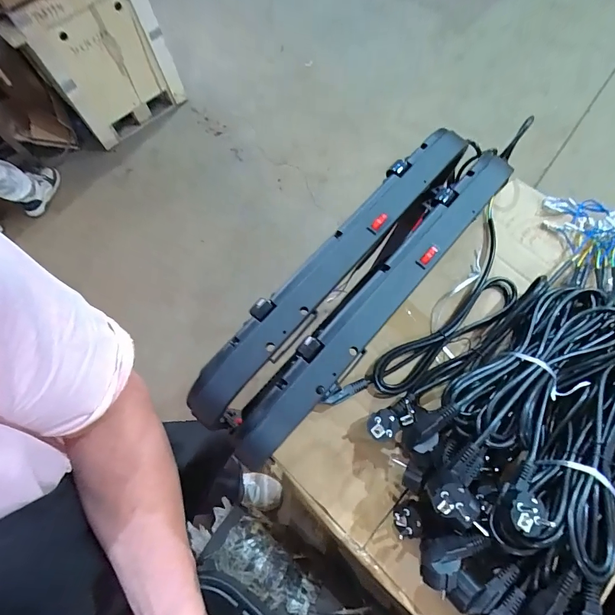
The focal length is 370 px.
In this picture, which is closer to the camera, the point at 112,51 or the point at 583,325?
the point at 583,325

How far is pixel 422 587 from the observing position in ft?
1.231

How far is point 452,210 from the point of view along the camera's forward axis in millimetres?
406

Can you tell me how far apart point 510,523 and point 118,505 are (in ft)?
1.205

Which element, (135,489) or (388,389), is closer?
(135,489)

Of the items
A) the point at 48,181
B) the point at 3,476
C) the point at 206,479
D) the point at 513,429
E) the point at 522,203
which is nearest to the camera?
the point at 3,476

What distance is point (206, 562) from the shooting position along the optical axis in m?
0.452

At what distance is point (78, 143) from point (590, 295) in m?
2.327

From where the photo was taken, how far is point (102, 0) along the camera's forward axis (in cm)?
166.0

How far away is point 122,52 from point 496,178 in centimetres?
208.0

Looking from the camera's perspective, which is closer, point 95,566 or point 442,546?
point 442,546

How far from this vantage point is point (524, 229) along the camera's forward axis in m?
0.532

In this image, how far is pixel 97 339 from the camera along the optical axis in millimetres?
315

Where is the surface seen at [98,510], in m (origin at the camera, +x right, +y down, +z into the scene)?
(-0.203, 0.199, 0.359)

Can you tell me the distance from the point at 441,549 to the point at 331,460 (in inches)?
5.70

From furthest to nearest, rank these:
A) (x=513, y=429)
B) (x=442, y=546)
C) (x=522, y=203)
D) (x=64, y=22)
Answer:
(x=64, y=22) → (x=522, y=203) → (x=513, y=429) → (x=442, y=546)

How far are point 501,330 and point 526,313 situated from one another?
1.42 inches

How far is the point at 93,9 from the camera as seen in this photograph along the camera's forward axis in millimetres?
1666

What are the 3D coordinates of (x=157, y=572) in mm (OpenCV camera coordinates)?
(-141, 250, 344)

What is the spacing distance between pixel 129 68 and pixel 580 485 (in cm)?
231.0

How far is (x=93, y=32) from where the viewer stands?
1.705 m

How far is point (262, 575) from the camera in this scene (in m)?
0.440

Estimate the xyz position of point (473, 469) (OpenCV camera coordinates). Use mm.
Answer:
(171, 166, 366)
